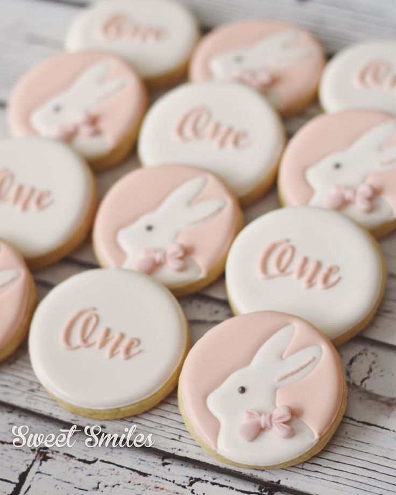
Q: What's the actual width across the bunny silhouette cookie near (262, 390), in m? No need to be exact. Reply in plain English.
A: Just about 0.07 metres.
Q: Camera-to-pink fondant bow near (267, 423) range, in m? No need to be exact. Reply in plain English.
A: The depth is 0.41 metres.
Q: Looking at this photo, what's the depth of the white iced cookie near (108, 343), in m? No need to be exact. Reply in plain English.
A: Roughly 0.44 metres.
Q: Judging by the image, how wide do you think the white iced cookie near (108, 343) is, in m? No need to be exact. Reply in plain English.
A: Around 0.07 metres across.
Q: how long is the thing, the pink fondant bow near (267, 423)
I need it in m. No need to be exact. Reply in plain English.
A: around 0.02 metres
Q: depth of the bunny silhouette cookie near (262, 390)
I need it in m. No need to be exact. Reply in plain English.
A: Looks like 0.42 metres.
